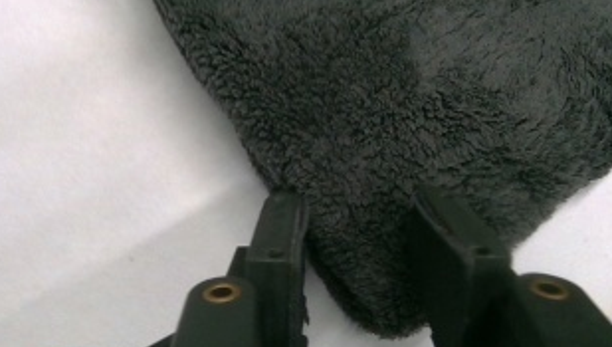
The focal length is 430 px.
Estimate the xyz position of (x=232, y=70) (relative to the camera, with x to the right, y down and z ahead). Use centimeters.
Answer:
(-1.8, -2.5, 10.8)

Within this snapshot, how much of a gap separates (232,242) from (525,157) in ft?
0.275

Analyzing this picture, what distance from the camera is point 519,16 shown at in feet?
0.505

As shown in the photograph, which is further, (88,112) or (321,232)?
(88,112)

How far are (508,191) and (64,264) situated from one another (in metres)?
0.113

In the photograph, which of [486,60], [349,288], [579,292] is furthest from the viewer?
[486,60]

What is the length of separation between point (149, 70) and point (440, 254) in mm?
98

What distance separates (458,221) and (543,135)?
6.2 cm

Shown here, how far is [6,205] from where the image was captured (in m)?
0.104

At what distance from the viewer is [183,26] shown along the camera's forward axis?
0.364 feet

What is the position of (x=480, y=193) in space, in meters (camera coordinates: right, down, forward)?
(0.045, 0.005, 0.110)

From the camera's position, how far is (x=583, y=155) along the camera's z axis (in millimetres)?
126

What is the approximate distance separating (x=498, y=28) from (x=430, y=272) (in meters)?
0.102

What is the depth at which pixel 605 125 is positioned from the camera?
0.439ft

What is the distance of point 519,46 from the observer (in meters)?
0.144

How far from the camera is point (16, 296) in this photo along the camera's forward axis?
9.6 cm

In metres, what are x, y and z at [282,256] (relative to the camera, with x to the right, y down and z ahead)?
(-0.004, 0.014, 0.071)

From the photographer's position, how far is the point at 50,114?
11.7 centimetres

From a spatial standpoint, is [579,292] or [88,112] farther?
[88,112]

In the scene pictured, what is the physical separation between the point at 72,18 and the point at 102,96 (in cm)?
2.9

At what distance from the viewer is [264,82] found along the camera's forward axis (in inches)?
4.32

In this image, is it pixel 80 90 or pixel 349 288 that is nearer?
pixel 349 288

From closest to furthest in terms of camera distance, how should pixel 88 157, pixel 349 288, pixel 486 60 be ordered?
pixel 349 288
pixel 88 157
pixel 486 60
